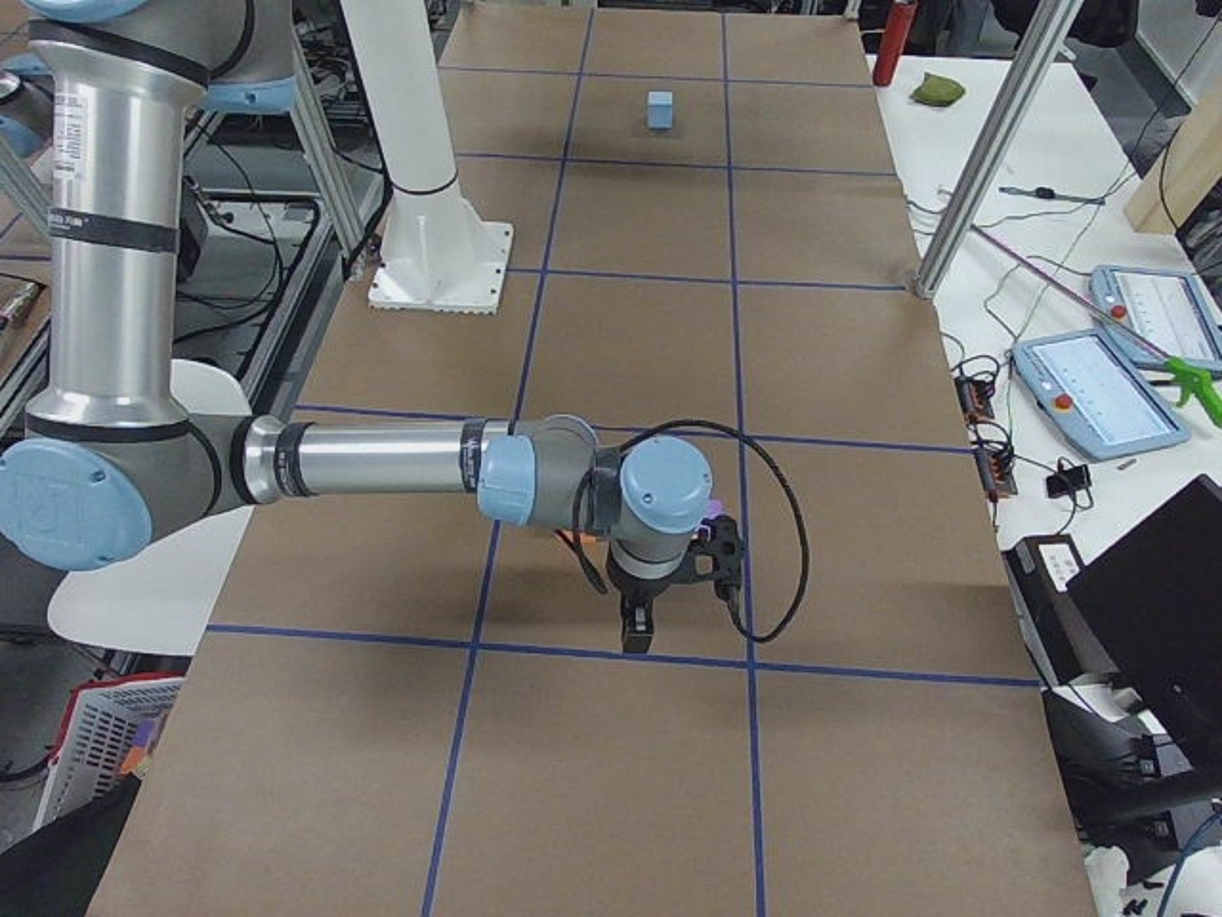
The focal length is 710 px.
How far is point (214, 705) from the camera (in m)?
0.972
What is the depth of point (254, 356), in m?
2.299
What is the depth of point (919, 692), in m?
0.984
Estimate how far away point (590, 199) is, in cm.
162.5
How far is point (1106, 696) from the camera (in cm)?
107.4
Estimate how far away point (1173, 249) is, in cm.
169.8
